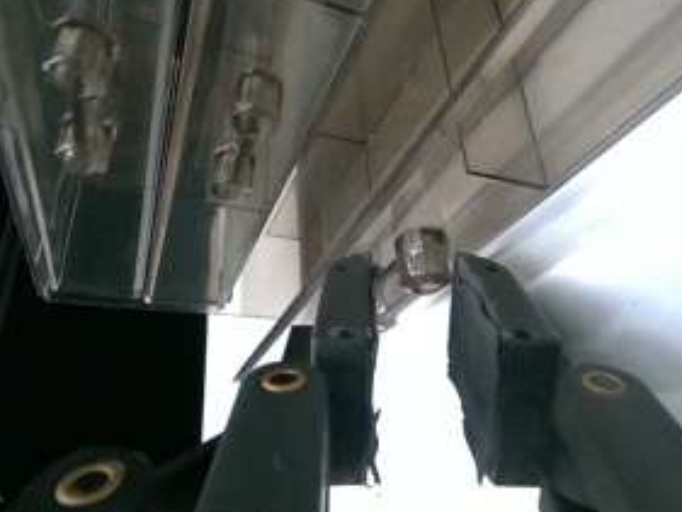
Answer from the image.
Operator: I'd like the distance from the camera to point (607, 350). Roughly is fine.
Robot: Close to 8 cm.
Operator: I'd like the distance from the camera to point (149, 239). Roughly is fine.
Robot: Close to 17 cm.
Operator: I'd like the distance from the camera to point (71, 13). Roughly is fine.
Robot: Close to 10 cm.
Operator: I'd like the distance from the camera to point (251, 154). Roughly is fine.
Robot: Close to 13 cm.
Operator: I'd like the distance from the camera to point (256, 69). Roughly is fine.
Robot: Close to 11 cm.
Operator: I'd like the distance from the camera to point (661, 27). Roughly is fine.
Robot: Close to 8 cm.
